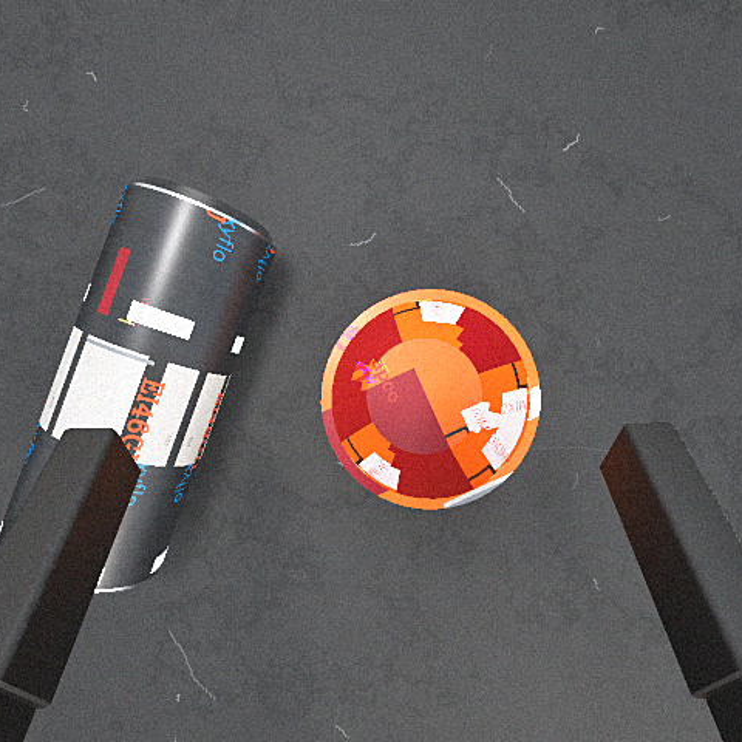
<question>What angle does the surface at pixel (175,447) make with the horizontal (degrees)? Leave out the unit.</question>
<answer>57</answer>
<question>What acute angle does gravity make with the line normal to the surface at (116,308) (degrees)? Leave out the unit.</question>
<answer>12</answer>
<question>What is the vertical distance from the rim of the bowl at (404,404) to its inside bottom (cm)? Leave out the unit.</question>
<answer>2</answer>
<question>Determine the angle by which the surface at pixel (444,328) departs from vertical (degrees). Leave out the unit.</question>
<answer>38</answer>
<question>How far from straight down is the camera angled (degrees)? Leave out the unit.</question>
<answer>1</answer>
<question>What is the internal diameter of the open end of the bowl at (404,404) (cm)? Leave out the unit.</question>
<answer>7</answer>
